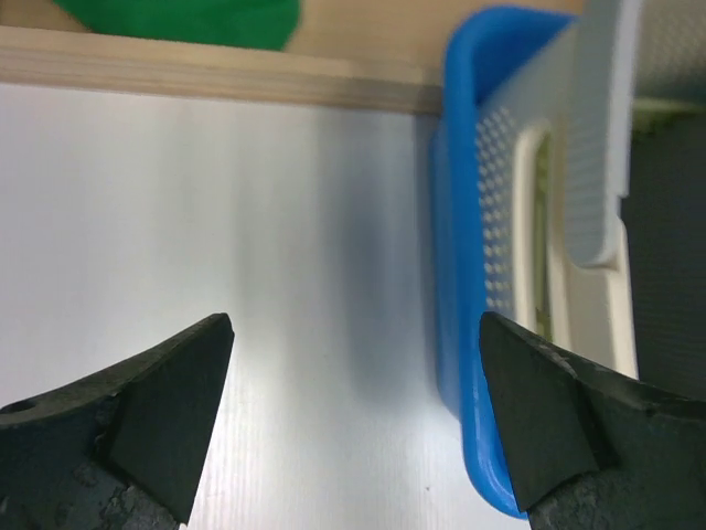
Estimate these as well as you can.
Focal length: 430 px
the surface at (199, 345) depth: 11.8 cm
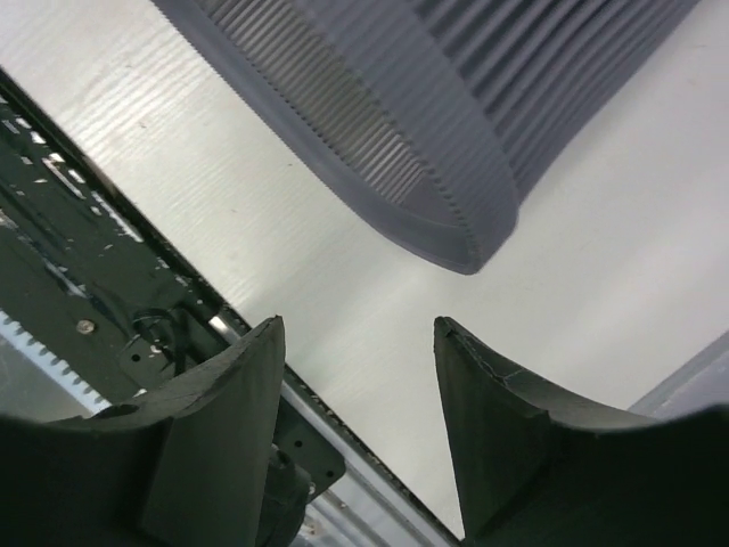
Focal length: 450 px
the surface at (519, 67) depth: 10.8 cm
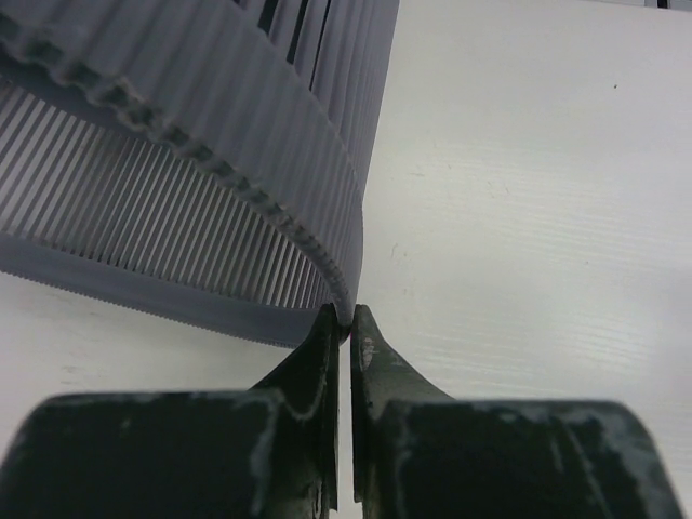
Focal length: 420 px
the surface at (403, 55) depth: 28.9 cm
